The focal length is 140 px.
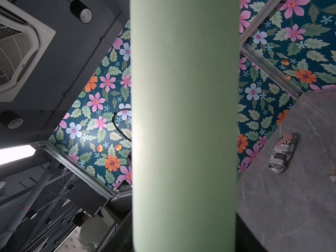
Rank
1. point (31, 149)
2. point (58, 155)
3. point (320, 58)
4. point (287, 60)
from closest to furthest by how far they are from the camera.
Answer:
point (320, 58) → point (287, 60) → point (31, 149) → point (58, 155)

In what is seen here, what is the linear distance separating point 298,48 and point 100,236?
2565 millimetres

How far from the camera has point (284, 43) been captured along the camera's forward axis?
20.66 inches

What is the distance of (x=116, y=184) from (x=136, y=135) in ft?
2.899

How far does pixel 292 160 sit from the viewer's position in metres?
0.492

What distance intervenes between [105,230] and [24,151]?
5.647 ft

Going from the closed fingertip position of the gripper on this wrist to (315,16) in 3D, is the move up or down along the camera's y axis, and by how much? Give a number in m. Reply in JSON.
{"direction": "up", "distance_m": 0.359}

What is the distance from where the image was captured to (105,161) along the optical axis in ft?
2.752

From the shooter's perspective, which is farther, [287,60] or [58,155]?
[58,155]

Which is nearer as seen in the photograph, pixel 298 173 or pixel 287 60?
pixel 298 173

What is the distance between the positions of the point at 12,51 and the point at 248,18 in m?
2.119

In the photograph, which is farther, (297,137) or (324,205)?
(297,137)

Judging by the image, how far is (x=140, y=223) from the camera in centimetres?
6.8

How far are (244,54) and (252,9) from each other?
0.219 m

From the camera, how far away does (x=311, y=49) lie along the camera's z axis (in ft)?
1.536

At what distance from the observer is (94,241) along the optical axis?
194.7 centimetres

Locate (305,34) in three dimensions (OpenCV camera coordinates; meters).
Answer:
(0.477, -0.296, 0.443)

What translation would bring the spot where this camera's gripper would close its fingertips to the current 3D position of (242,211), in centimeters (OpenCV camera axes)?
(29.8, 27.7, 46.8)

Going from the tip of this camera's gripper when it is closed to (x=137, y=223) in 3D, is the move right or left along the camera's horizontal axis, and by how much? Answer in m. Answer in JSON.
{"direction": "left", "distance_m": 0.022}

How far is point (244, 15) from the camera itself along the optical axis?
0.552 metres

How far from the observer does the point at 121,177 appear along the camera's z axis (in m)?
0.840

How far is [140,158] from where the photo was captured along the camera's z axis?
6.6 cm

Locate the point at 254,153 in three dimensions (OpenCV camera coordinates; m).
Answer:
(0.482, 0.143, 0.756)

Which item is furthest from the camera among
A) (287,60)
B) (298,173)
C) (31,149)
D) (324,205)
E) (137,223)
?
(31,149)

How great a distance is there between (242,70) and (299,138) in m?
0.404

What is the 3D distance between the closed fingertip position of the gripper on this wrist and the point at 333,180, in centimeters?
47.5

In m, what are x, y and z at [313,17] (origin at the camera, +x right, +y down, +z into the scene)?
(0.446, -0.312, 0.391)
